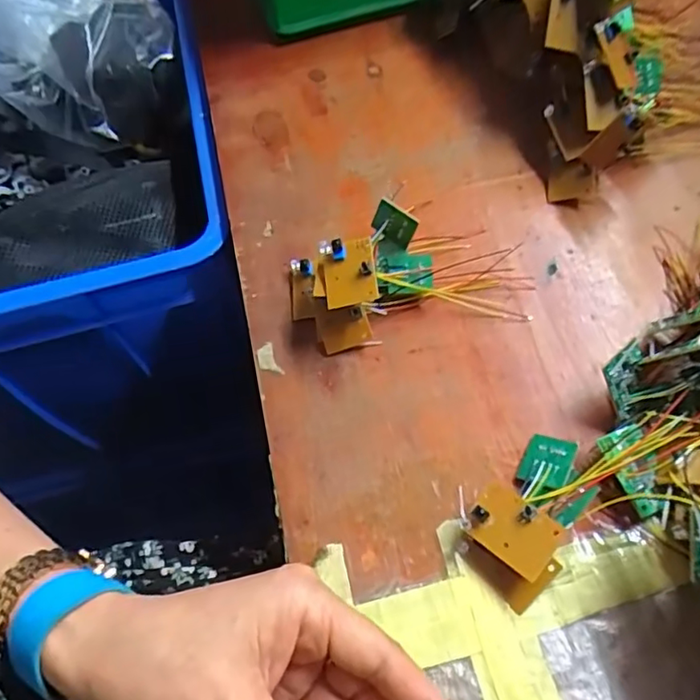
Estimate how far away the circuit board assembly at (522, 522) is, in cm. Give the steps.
Endpoints: (577, 444), (470, 565)
Physical size ≈ 8.2 cm
Size in pixels = sqrt((577 - 470)^2 + (565 - 444)^2) = 162 px
Focal length ≈ 580 px
Depth = focal length * physical size / size in pixels = 580 * 8.2 / 162 = 29.4 cm
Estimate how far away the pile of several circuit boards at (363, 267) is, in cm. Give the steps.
Endpoints: (291, 316), (417, 228)
Physical size ≈ 9.8 cm
Size in pixels = sqrt((417 - 291)^2 + (316 - 228)^2) = 154 px
Depth = focal length * physical size / size in pixels = 580 * 9.8 / 154 = 36.9 cm
